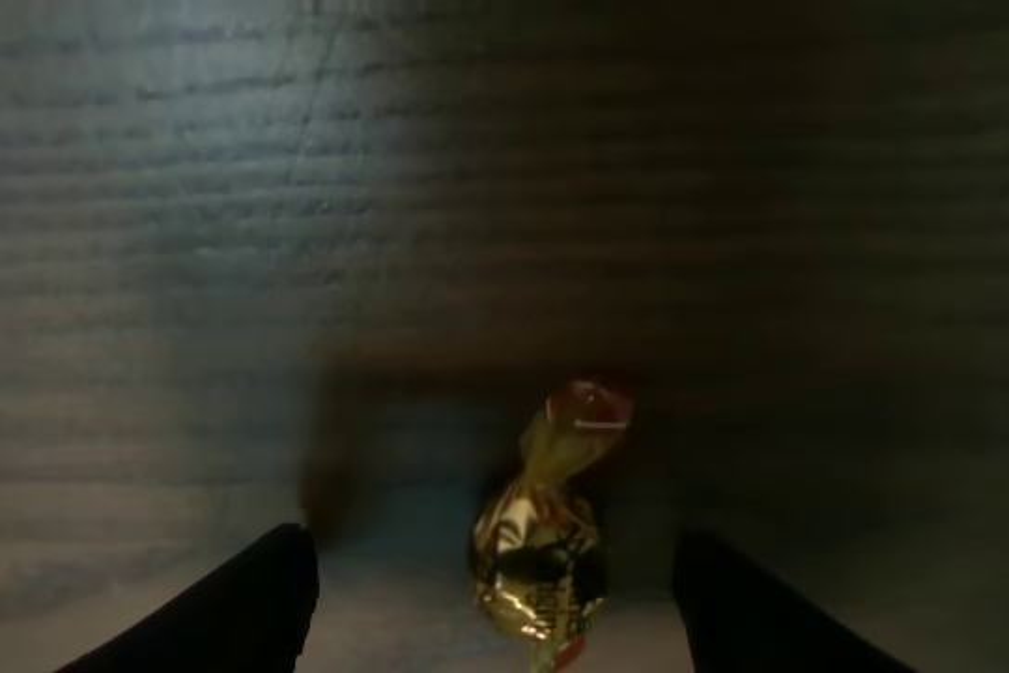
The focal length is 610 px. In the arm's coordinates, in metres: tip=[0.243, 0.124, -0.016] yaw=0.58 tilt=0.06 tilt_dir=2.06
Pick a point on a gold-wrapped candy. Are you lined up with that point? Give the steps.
Gold-wrapped candy: pixel (546, 543)
Going straight down, the gripper lands at: (505, 530)
Gap right in the picture ≈ 0.006 m
Gap up in the picture ≈ 0.007 m, ignoring height (the point only appears below the landing spot because of the viewpoint)
Picture right, in the arm's axes = (cos(yaw), sin(yaw)) = (cos(0.58), sin(0.58)) = (0.836, 0.548)
Picture up, in the arm's axes = (-sin(yaw), cos(yaw)) = (-0.548, 0.836)
Move = gap right · picture right + gap up · picture up = 0.006 · (0.836, 0.548) + 0.007 · (-0.548, 0.836) = (0.001, 0.009) m
Goal = tip + move = (0.243, 0.124) + (0.001, 0.009) = (0.244, 0.133) m
Length of the move = √(0.001² + 0.009²) = 0.009 m
Lined up (within 0.02 m)? 0.009 < 0.02, so yes
